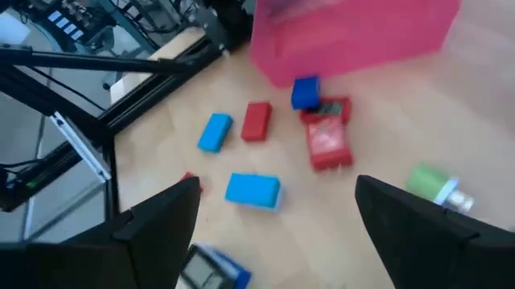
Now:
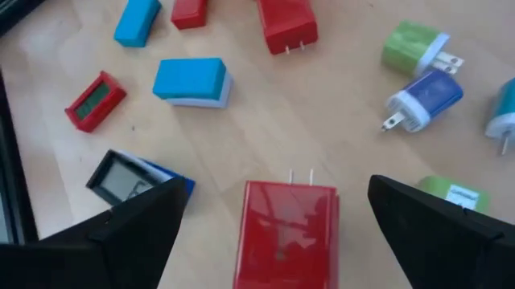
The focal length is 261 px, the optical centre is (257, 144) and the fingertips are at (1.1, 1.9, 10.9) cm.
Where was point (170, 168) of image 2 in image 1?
[232, 258]
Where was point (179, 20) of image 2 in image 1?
[247, 137]
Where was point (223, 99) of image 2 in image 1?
[277, 206]
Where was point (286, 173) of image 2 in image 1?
[325, 275]
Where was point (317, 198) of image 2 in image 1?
out of view
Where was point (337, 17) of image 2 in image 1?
[370, 146]
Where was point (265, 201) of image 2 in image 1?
out of view
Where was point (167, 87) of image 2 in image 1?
[236, 196]
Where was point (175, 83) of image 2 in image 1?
[242, 194]
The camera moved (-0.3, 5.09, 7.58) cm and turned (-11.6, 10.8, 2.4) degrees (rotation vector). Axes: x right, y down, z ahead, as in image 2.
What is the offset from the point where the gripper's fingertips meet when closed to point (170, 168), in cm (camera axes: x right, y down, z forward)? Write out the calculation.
In image 1: (232, 258)
Lens distortion: small
Corrected for the turn = (232, 258) rotated by (11.6, -10.8, -2.4) degrees = (188, 204)
Parallax in y = 204 - 168 = 36 px
Pixels from centre = 204 - 144 = 60 px
Depth = (focal length * move down - pixels from centre * move ahead) / parallax = (261 * 5.09 - 60 * 7.58) / 36 = (1328.49 - 454.8) / 36 = 873.69 / 36 = 24.3 cm
Right of the camera = (x - centre x) * depth / focal length = (170 - 257) * 24.3 / 261 = -8.1 cm
Down from the camera = (y - centre y) * depth / focal length = (168 - 144) * 24.3 / 261 = 2.2 cm
From the fingertips = (right, down, depth) - fingertips = (-8.1, 2.2, 24.3) - (1.1, 1.9, 10.9) = (-9.2, 0.3, 13.4) cm
Would closing now pinch that exact spot? no
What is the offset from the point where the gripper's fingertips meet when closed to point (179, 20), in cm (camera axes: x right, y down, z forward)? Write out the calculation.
In image 1: (247, 137)
Lens distortion: small
Corrected for the turn = (247, 137) rotated by (11.6, -10.8, -2.4) degrees = (194, 84)
Parallax in y = 84 - 20 = 64 px
Pixels from centre = 84 - 144 = -60 px
Depth = (focal length * move down - pixels from centre * move ahead) / parallax = (261 * 5.09 - (-60) * 7.58) / 64 = (1328.49 - (-454.8)) / 64 = 1783.29 / 64 = 27.9 cm
Right of the camera ≈ -8.4 cm
Down from the camera ≈ -13.4 cm
From the fingertips = (right, down, depth) - fingertips = (-8.4, -13.4, 27.9) - (1.1, 1.9, 10.9) = (-9.5, -15.3, 17.0) cm
Would closing now pinch that exact spot? no
